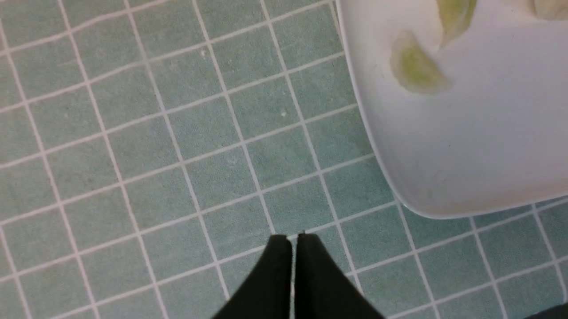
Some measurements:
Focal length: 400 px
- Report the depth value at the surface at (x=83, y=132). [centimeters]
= 29.8
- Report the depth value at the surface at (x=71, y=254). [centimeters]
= 29.6
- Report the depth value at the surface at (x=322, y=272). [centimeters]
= 9.1
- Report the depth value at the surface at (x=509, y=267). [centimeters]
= 30.2
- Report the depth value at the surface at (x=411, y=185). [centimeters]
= 28.6
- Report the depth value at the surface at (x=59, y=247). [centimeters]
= 29.6
